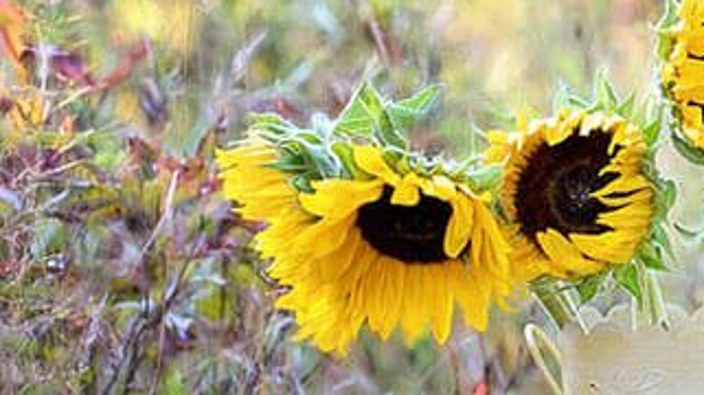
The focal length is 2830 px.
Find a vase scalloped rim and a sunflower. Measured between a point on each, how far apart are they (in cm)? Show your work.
Vase scalloped rim: pixel (676, 323), depth ≈ 157.6 cm
Sunflower: pixel (380, 251), depth ≈ 154.8 cm
Gap across the image ≈ 16.9 cm
Depth gap = 157.6 − 154.8 = 2.8 cm
Total distance = √(gap across the image² + depth gap²) = √(16.9² + 2.8²) = 17.1 cm
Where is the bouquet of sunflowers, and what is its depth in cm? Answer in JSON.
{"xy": [588, 181], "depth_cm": 152.3}
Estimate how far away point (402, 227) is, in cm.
154.0
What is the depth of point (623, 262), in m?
1.531
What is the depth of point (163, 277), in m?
1.813
